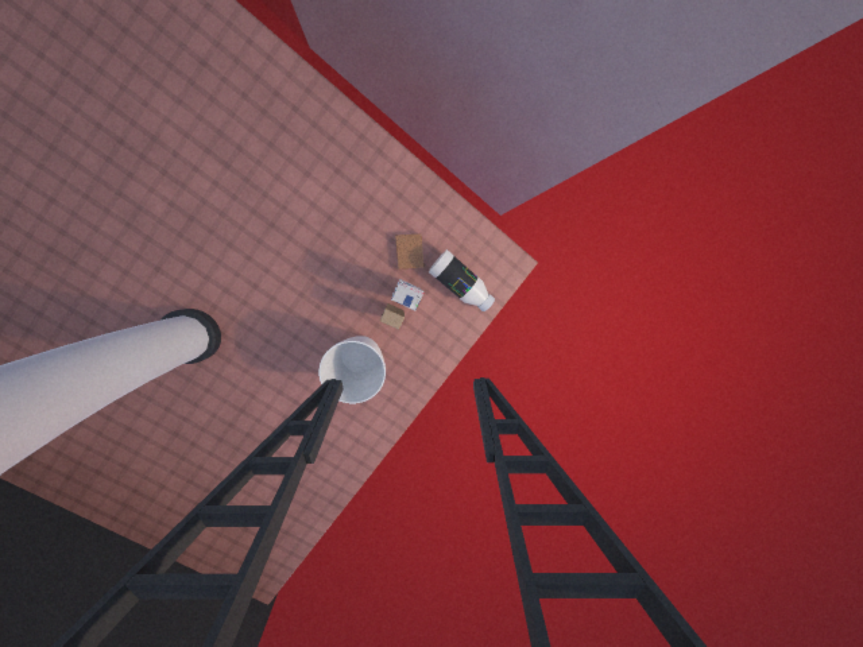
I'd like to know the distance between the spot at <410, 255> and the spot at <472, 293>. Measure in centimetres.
12.2 centimetres.
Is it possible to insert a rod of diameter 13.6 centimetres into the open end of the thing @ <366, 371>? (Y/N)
N.
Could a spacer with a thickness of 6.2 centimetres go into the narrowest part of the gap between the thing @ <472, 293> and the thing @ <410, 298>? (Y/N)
N.
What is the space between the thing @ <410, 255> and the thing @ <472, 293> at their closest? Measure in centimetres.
1.0 centimetres.
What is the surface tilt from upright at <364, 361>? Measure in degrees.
90 deg.
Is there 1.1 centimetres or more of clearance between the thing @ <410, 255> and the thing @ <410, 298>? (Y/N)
Y.
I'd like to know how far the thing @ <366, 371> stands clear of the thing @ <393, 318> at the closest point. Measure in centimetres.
3.7 centimetres.
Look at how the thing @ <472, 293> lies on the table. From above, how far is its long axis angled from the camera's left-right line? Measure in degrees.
40 deg.
